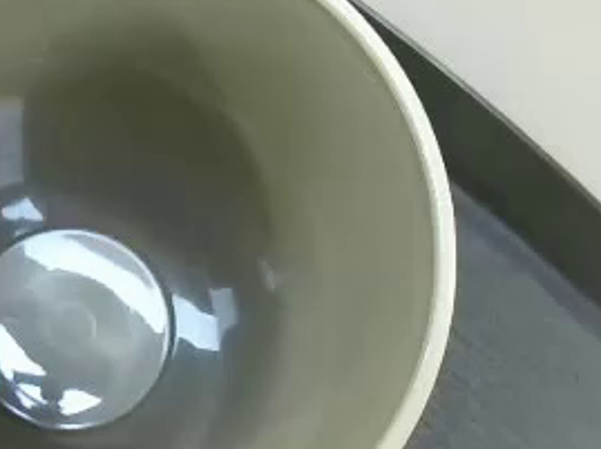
Operator: The spot at pixel (412,224) nearer to the lens than the spot at pixel (526,88)? Return a boolean.
Robot: true
Operator: How much farther than the spot at pixel (148,97) is the spot at pixel (479,416) from the camera, in centimetres? Digits only.
Robot: 13.8
Operator: Range to the spot at pixel (369,233), in centimetres? Digits only.
Robot: 11.5
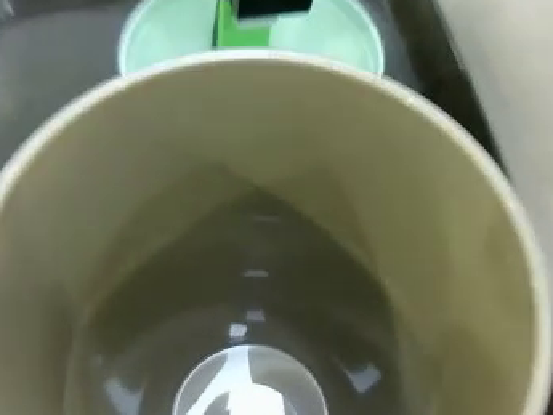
Operator: The tan-brown tumbler at (257,345) nearer to the lens than the spot at pixel (199,7)? Return a boolean.
Robot: true
Operator: Range to the spot at pixel (303,193), in centimetres? Digits only.
Robot: 14.2
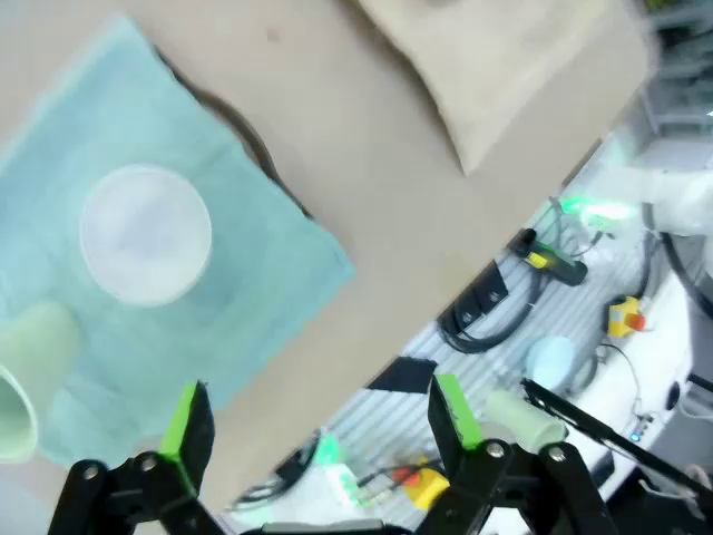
Operator: The white bowl at (144,234) nearer to the lens than the spot at pixel (341,198)? Return a boolean.
Robot: true
Operator: Range to the green tumbler at (26,383), in centimetres? Digits only.
Robot: 20.2
